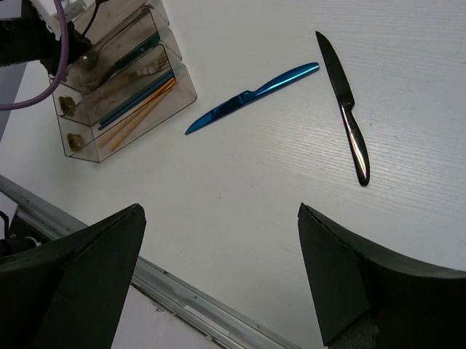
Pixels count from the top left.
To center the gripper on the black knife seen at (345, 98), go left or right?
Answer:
right
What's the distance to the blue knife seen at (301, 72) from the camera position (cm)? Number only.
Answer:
38.3
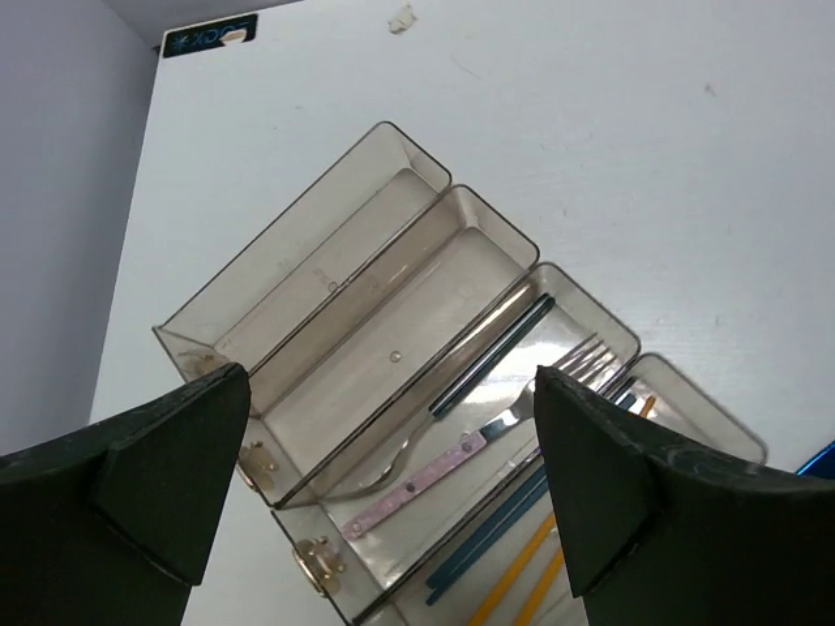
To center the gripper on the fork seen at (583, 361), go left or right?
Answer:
right
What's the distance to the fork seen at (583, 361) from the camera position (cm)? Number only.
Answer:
34.2
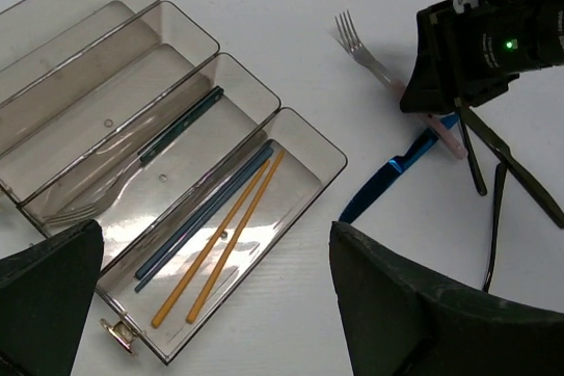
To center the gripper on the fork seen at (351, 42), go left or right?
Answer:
right
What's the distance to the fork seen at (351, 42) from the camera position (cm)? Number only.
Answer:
48.6
